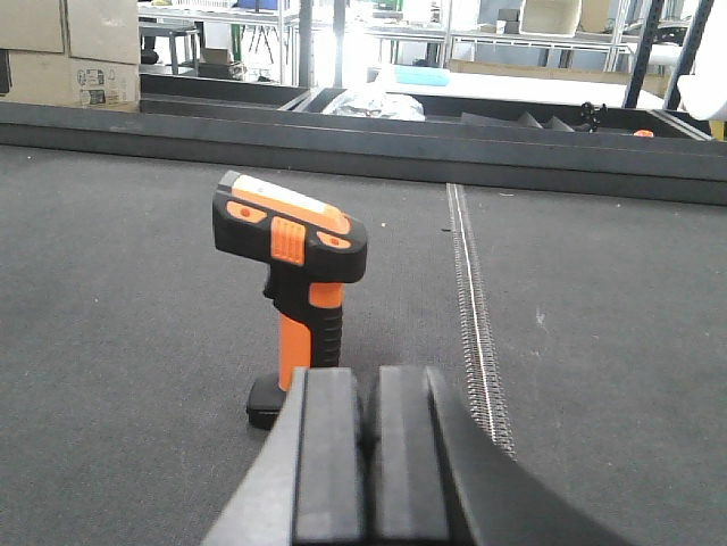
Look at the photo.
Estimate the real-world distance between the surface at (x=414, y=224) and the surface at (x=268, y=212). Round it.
0.47 m
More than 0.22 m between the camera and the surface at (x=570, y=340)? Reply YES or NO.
YES
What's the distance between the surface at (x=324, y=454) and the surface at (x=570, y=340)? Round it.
0.52 m
